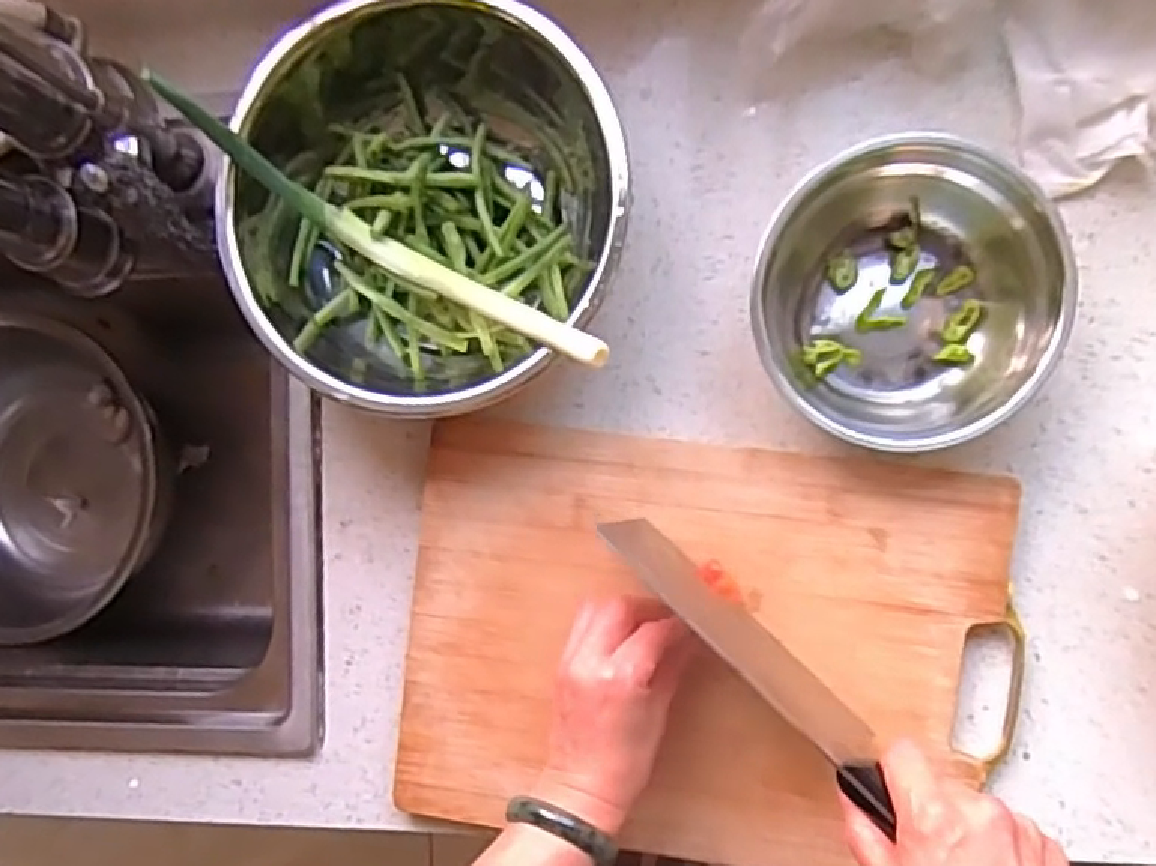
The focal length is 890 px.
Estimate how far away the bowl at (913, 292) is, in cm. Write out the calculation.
Edge pixels: (749, 292), (1077, 292)
Physical size ≈ 18.7 cm
Size in pixels = 1077 − 749 = 328 px
Distance from the camera = focal length × physical size ÷ size in pixels = 890 × 18.7 ÷ 328 = 50.7 cm
